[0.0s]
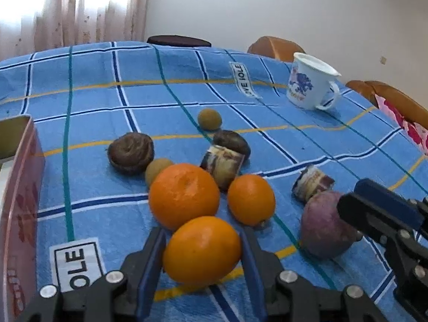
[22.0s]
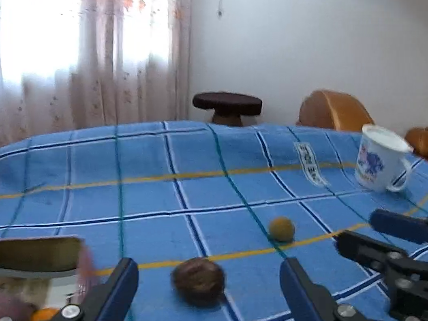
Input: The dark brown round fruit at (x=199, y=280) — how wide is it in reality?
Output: The dark brown round fruit at (x=199, y=280) has a width of 4.1 cm.
